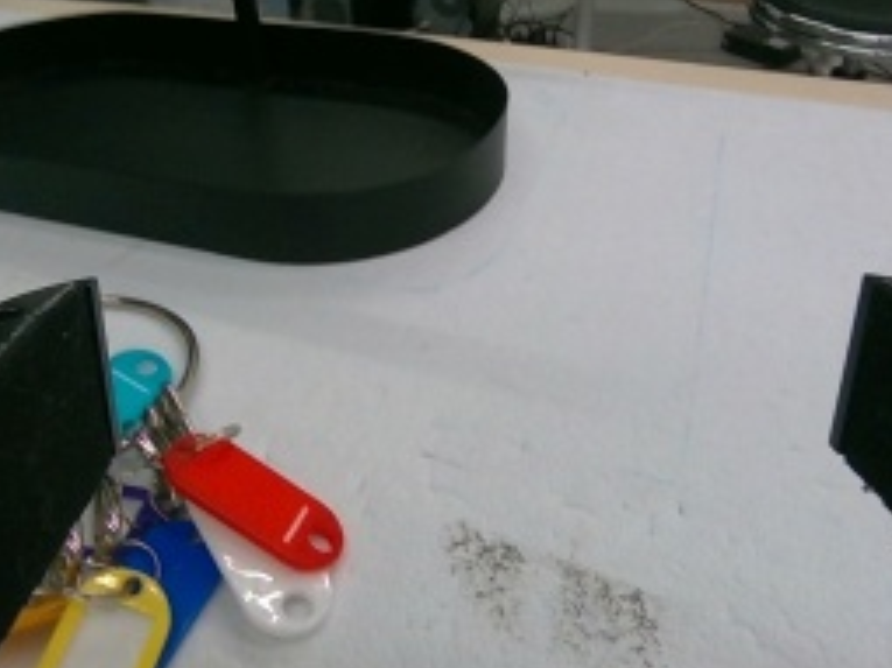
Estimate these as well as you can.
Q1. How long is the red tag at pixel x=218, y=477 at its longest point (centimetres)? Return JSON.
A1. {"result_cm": 4.8}

